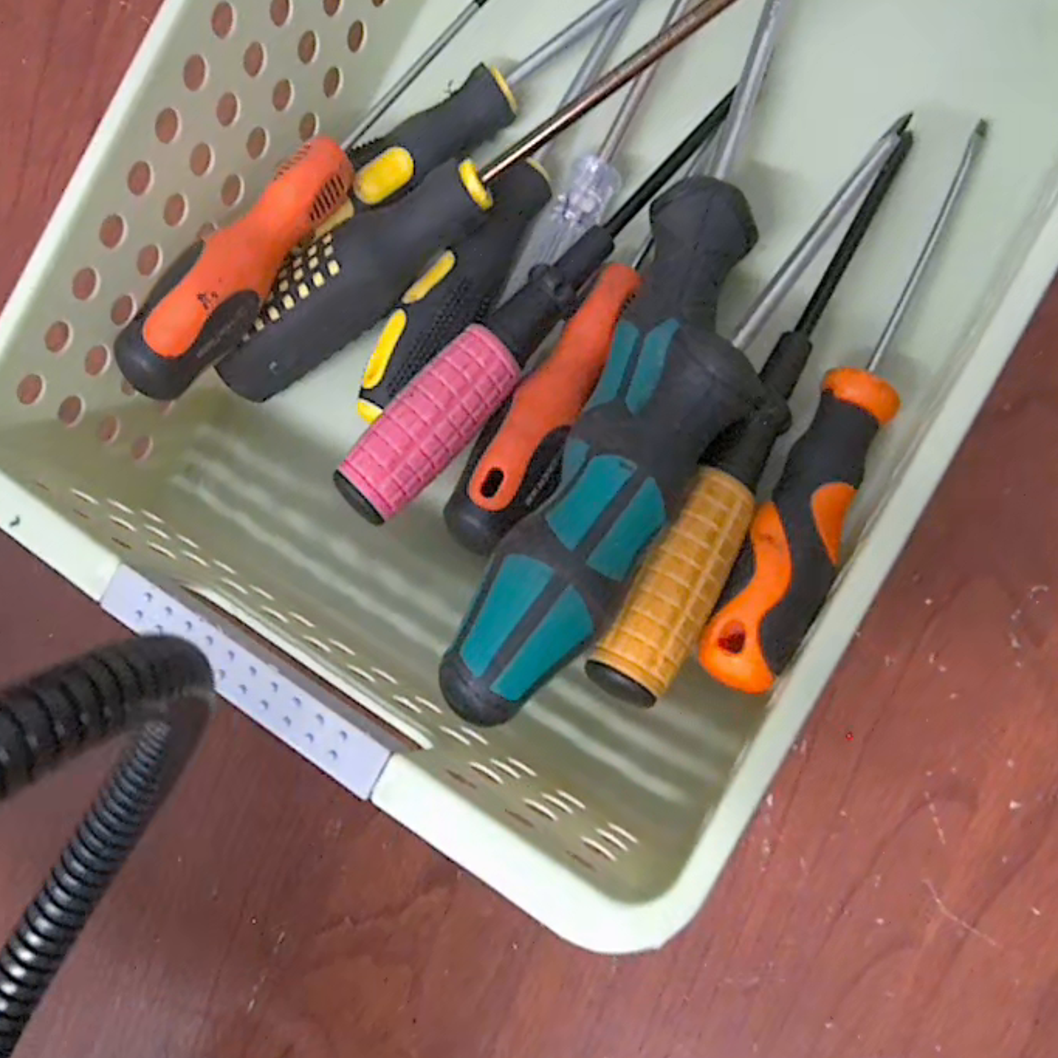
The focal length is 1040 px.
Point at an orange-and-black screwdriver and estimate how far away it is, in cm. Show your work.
Pixel: (779, 584)
Opposite edges: (733, 686), (984, 123)
Size in pixels = sqrt((984 - 733)**2 + (686 - 123)**2) = 616 px
Real size ~ 15.6 cm
Depth = focal length * real size / size in pixels = 1040 * 15.6 / 616 = 26.3 cm
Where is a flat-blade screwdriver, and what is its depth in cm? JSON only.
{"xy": [646, 649], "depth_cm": 24.2}
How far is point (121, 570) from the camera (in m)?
0.24
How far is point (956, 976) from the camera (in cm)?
25.0
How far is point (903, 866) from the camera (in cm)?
25.7
